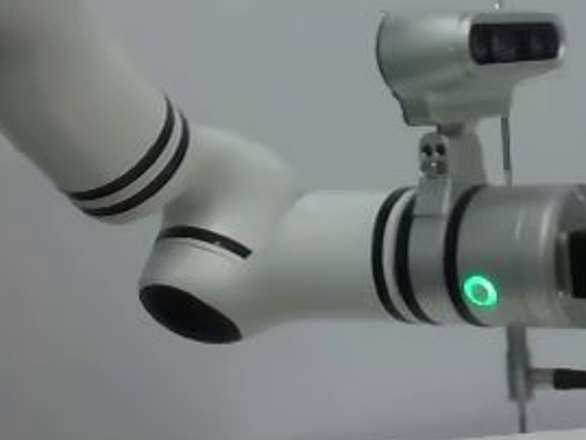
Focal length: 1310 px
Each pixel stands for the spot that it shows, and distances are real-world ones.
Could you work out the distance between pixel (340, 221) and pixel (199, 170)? 6.9 cm
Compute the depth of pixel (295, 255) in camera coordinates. 61.6 cm
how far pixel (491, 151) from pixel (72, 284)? 27.6 cm
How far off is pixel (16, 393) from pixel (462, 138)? 40.6 cm
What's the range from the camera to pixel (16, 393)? 87.1 cm
